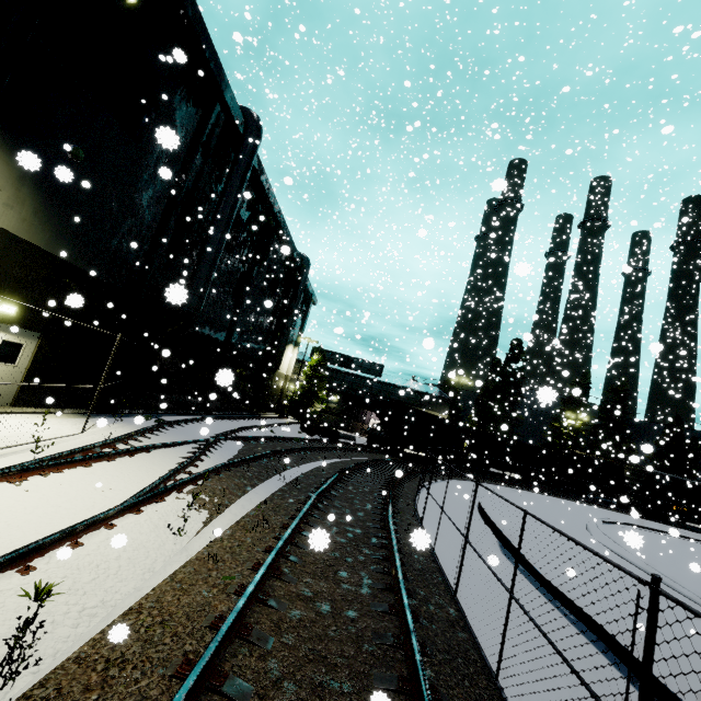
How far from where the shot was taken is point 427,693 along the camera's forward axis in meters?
3.39

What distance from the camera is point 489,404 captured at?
173 ft

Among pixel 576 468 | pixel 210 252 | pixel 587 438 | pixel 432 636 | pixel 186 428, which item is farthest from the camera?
pixel 587 438

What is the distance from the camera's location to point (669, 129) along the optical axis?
3.84m

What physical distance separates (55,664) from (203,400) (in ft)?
73.1

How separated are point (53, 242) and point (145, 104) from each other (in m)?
6.55

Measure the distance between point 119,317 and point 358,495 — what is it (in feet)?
39.6

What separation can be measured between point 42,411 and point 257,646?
1245 cm

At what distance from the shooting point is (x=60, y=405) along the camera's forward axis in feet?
42.4

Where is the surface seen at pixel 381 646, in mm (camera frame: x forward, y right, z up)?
(4262, 380, -3602)

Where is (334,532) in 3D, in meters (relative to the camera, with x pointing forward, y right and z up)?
(7.70, -0.35, -4.01)

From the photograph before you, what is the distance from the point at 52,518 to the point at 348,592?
448cm

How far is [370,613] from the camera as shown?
193 inches

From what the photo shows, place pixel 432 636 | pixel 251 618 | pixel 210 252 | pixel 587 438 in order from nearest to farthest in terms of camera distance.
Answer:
pixel 251 618
pixel 432 636
pixel 210 252
pixel 587 438

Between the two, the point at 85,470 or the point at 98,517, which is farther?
the point at 85,470

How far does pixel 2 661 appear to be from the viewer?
2.56 m

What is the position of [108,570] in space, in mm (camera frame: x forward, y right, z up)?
(4328, -2982, -2712)

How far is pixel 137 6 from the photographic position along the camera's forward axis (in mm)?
11875

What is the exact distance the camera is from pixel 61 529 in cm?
449

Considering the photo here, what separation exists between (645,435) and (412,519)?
64.7m

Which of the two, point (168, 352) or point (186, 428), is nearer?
point (168, 352)

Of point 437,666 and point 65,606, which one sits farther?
point 437,666

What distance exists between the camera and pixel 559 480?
40719 millimetres
